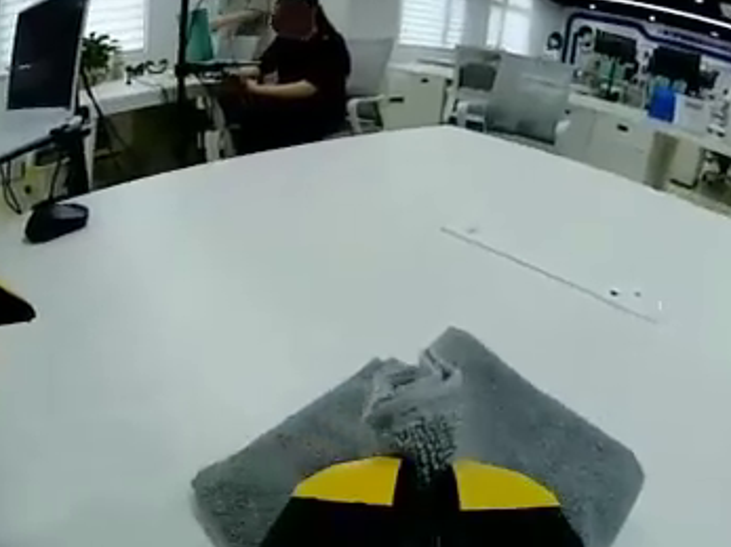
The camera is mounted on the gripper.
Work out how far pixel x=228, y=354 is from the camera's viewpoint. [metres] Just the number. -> 0.339
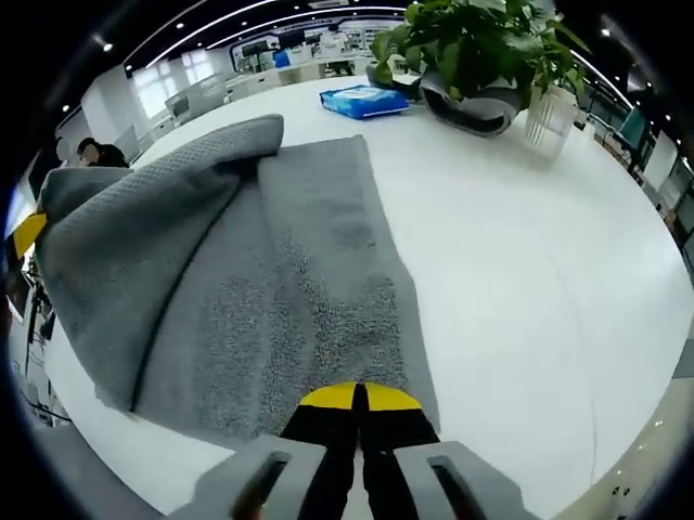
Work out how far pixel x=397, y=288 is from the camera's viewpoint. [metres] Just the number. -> 0.146
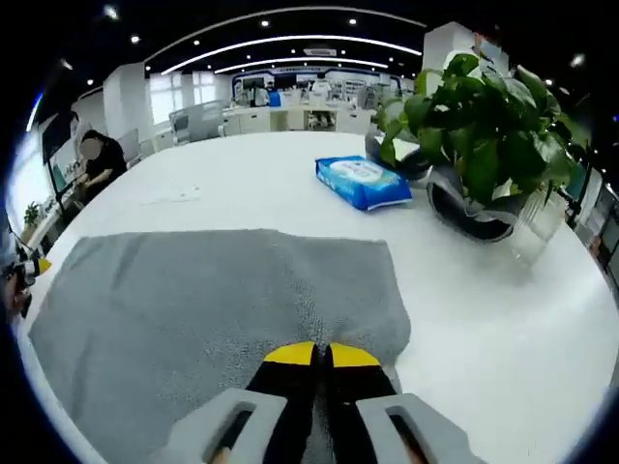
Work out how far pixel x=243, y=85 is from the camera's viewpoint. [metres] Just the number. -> 3.850
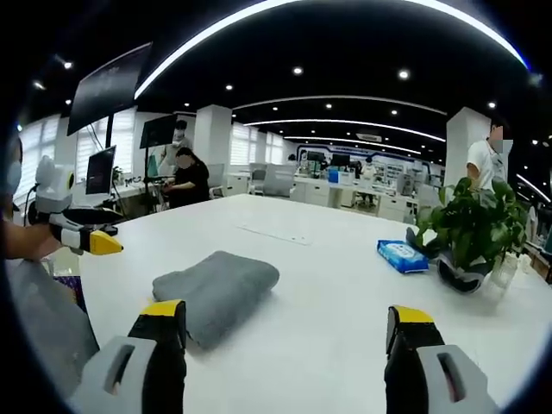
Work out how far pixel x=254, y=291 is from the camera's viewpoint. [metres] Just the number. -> 0.273
